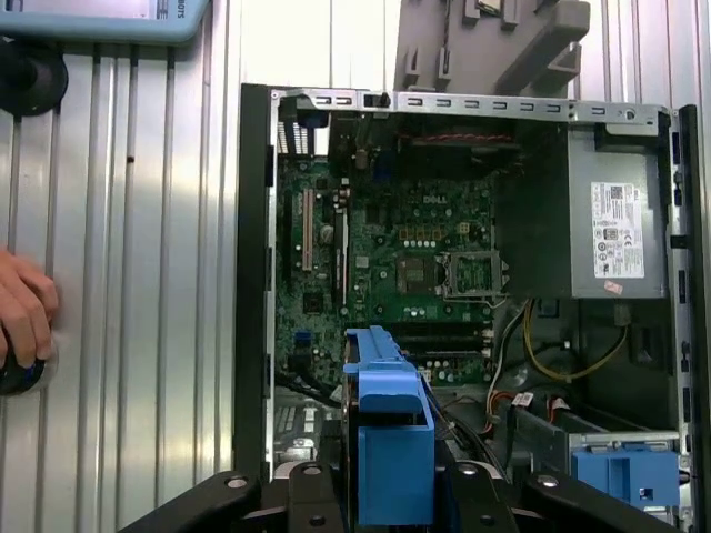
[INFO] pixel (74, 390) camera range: 45.9cm
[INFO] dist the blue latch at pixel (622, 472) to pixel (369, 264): 28.7cm
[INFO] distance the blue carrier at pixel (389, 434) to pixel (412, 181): 39.7cm
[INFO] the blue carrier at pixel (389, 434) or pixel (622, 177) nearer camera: the blue carrier at pixel (389, 434)
